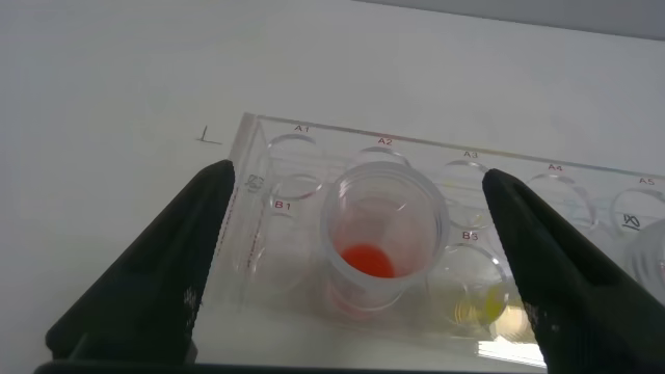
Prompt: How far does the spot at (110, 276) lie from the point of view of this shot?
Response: The spot at (110, 276) has a depth from the camera of 73 millimeters.

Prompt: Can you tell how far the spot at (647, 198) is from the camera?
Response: From the lens, the spot at (647, 198) is about 141 millimeters away.

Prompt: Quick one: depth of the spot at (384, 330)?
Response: The spot at (384, 330) sits 179 millimeters from the camera.

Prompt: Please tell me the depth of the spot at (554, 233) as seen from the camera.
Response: The range from the camera to the spot at (554, 233) is 86 millimeters.

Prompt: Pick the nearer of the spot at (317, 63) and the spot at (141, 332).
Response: In the comparison between the spot at (317, 63) and the spot at (141, 332), the closer to the camera is the spot at (141, 332).

